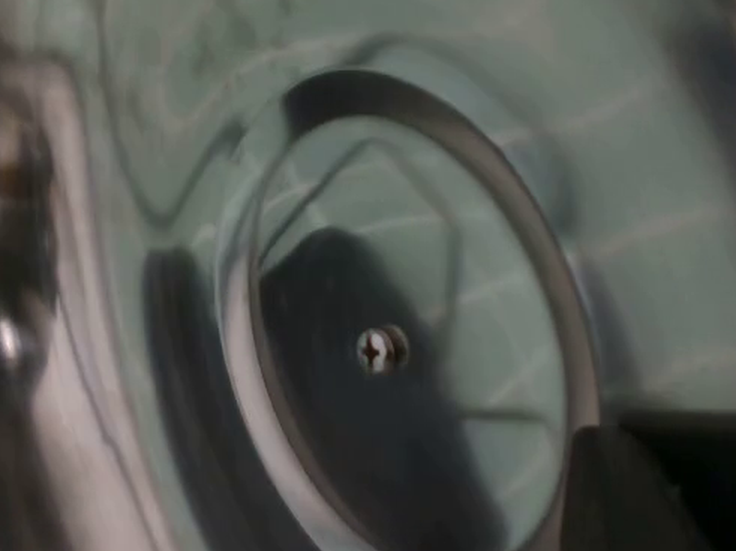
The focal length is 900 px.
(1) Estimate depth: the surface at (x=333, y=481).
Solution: Depth: 20.4 cm.
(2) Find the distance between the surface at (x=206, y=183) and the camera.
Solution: I'd say 20.9 cm.
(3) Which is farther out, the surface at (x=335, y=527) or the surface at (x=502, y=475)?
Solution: the surface at (x=335, y=527)
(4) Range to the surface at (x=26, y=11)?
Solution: The camera is 19.4 cm from the surface at (x=26, y=11).
